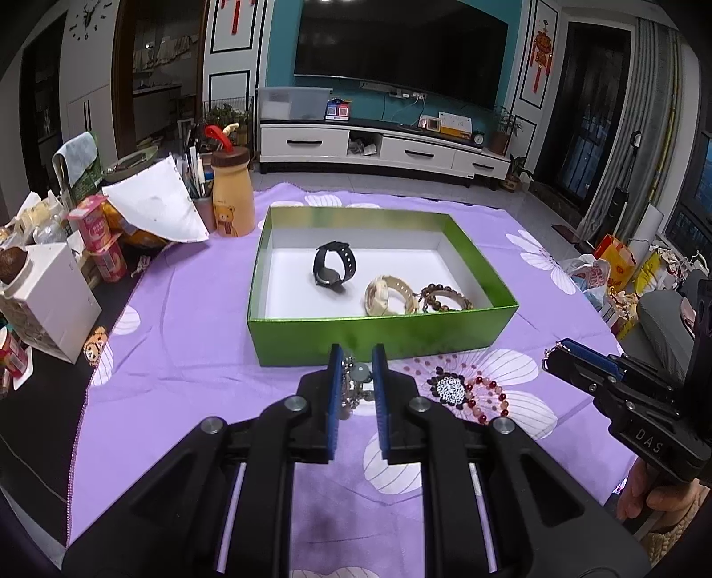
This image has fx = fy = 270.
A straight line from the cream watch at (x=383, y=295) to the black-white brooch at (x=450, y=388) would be thirteen centimetres long.
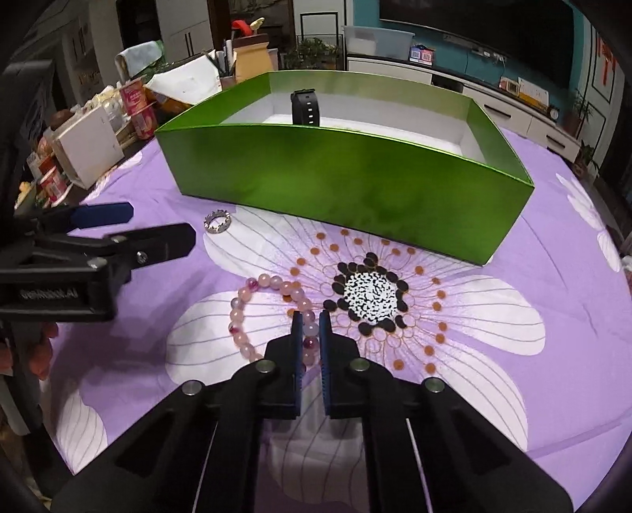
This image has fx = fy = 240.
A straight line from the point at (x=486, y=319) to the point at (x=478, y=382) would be four centimetres long.
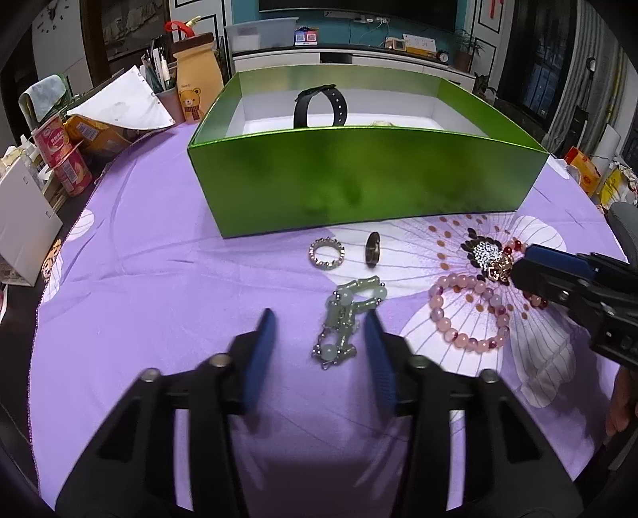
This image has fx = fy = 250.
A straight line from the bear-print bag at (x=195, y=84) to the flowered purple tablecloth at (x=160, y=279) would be twenty-eight centimetres long.
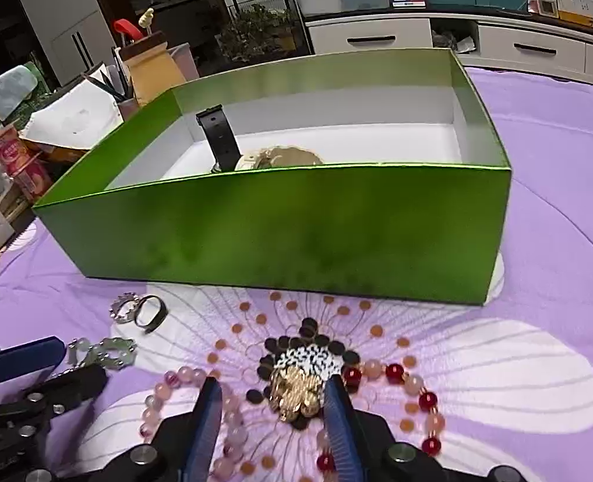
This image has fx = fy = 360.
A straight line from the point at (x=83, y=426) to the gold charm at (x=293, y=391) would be twelve centimetres long.
